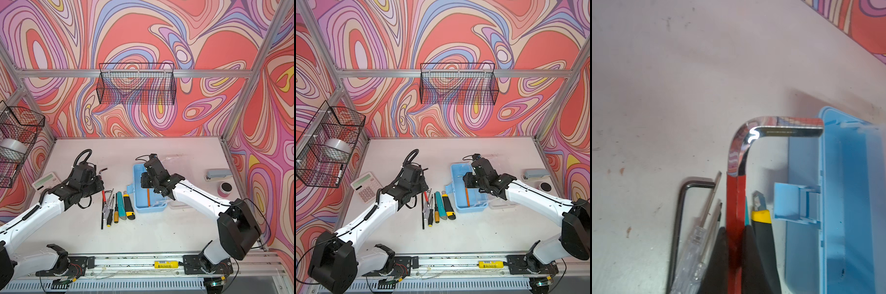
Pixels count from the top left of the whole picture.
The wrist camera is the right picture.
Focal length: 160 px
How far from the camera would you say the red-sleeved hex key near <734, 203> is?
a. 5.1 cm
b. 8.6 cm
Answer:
b
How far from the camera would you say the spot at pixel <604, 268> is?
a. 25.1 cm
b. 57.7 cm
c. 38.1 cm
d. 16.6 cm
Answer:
d
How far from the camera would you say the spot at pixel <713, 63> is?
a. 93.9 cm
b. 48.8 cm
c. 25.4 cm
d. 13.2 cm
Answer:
c
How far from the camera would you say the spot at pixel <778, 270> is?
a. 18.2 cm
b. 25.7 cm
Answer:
b
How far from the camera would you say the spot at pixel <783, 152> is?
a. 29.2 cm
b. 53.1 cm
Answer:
a
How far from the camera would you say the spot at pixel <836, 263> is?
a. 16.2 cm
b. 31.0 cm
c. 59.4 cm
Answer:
b
